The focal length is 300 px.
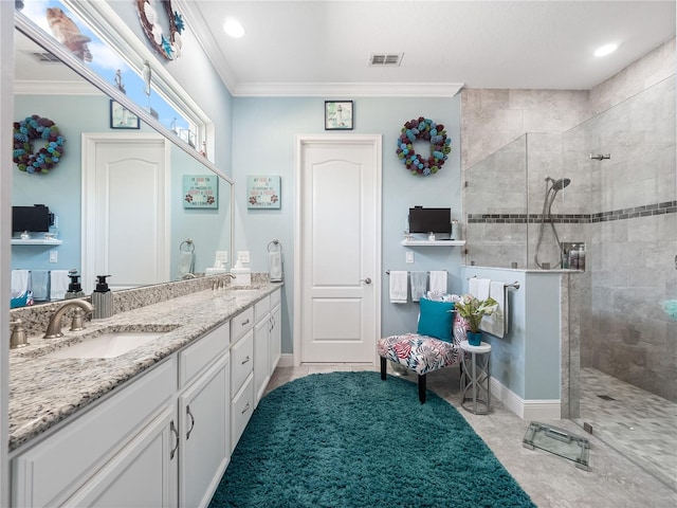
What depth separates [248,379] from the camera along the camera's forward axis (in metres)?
1.88

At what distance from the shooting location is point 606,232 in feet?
7.74

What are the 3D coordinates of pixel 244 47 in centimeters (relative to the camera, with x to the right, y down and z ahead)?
(-79, -175, 253)

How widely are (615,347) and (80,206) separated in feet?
12.1

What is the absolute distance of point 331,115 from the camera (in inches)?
123

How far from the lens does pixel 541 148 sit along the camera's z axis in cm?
244

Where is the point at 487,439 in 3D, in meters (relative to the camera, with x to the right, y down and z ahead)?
(0.93, 1.16, 1.87)

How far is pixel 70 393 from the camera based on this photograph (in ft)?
2.06

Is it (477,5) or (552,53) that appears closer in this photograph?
(477,5)

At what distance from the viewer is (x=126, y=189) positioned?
59.9 inches

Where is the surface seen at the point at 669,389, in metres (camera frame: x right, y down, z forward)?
(2.26, 0.93, 2.04)

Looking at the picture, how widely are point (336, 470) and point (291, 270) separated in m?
1.90

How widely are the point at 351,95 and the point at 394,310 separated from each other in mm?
2282

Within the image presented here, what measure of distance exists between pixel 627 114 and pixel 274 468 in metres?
3.32

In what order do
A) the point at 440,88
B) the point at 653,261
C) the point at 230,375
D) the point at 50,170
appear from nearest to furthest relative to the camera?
the point at 50,170 < the point at 230,375 < the point at 653,261 < the point at 440,88

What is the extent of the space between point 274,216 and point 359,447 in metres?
2.21

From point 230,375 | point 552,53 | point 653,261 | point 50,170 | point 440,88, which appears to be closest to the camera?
point 50,170

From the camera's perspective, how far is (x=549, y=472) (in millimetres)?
1589

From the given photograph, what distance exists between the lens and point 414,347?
235 centimetres

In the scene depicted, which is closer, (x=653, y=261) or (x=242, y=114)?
(x=653, y=261)

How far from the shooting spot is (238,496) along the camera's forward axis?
4.57ft

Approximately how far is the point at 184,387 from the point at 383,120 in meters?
2.96
